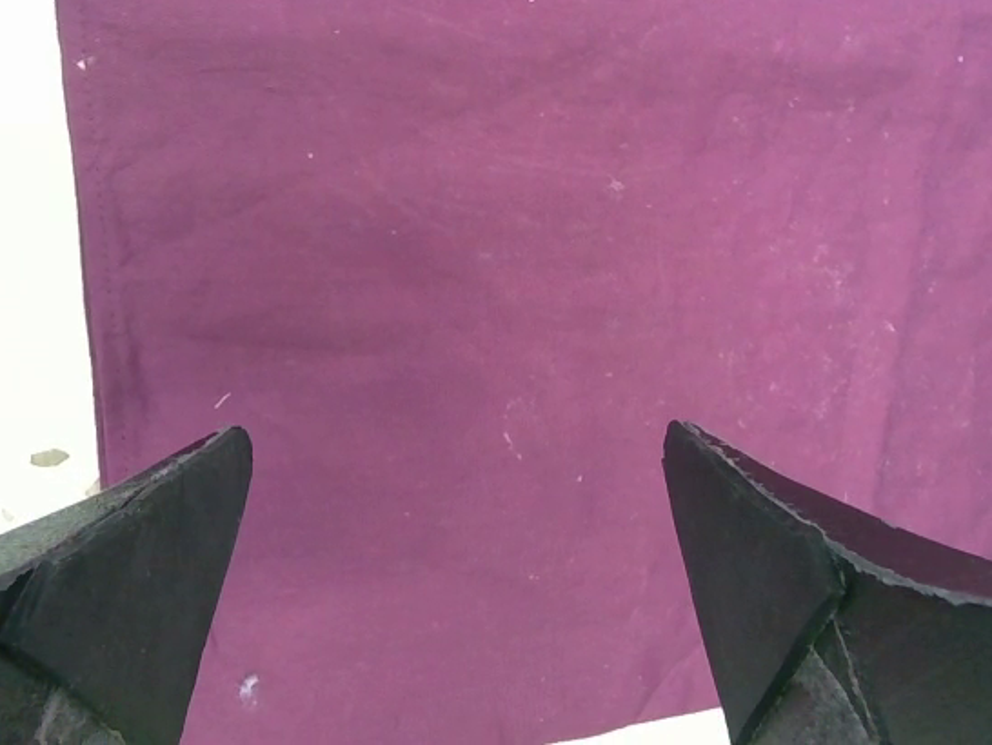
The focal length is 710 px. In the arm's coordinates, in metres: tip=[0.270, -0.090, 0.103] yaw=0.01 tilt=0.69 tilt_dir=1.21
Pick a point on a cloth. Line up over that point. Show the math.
Cloth: pixel (482, 177)
Going straight down, the gripper lands at: (390, 336)
Error right in the image ≈ 0.032 m
Error up in the image ≈ 0.051 m
Image right, in the arm's axes = (cos(yaw), sin(yaw)) = (cos(0.01), sin(0.01)) = (1.000, 0.010)
Image up, in the arm's axes = (-sin(yaw), cos(yaw)) = (-0.010, 1.000)
Move = error right × image right + error up × image up = 0.032 × (1.000, 0.010) + 0.051 × (-0.010, 1.000) = (0.031, 0.051) m
Goal = tip + move = (0.270, -0.090) + (0.031, 0.051) = (0.301, -0.039) m
Length of the move = √(0.031² + 0.051²) = 0.060 m
Lined up before moving (within 0.02 m)? 0.060 ≥ 0.02, so no
